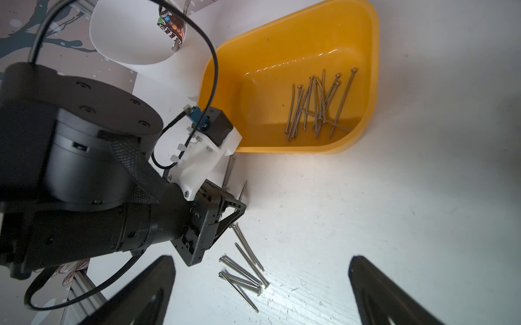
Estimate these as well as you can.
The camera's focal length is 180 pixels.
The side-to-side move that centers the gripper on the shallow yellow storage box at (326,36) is 8.5 cm right.
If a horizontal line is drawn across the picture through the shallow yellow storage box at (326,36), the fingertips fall below it.
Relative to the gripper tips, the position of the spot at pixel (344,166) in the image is higher.
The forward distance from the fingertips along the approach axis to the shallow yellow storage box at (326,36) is 22.5 cm.
